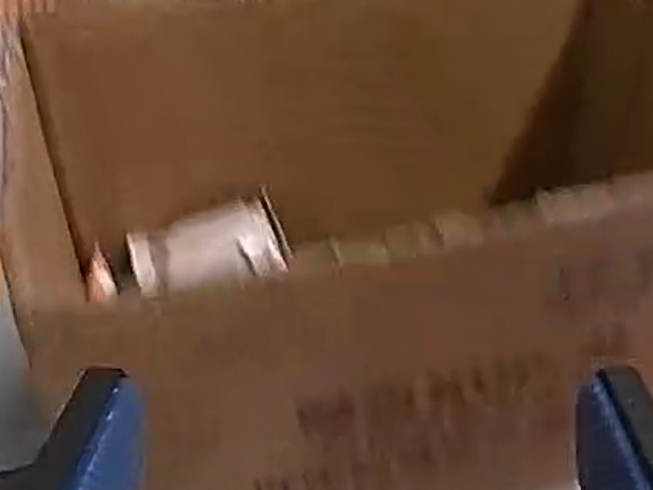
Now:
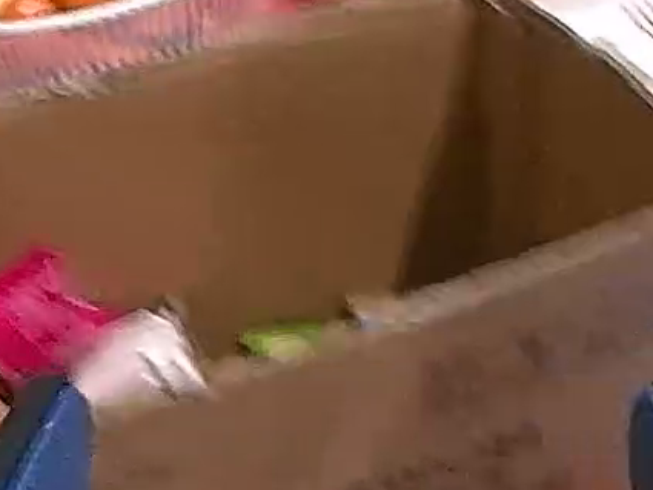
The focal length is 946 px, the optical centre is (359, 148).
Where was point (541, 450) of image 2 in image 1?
[630, 360]
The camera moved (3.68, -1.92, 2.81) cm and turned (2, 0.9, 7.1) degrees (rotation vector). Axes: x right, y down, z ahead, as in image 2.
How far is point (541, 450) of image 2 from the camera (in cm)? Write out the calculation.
In image 1: (630, 360)
Lens distortion: too large to triangulate
Depth by eye ≈ 25.0 cm
